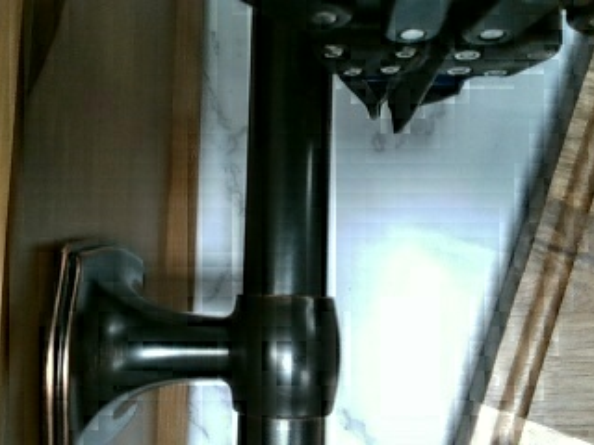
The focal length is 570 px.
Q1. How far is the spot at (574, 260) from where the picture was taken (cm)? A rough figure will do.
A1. The depth is 20 cm.

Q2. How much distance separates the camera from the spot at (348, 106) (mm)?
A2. Roughly 217 mm from the viewpoint.

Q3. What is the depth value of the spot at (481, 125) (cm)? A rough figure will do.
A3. 21 cm.

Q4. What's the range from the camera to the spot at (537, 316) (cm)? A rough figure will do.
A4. Maybe 20 cm.

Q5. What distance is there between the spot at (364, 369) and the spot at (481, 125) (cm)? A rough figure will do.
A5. Around 10 cm, point to point.

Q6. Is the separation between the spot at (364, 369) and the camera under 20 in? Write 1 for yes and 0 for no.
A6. 1

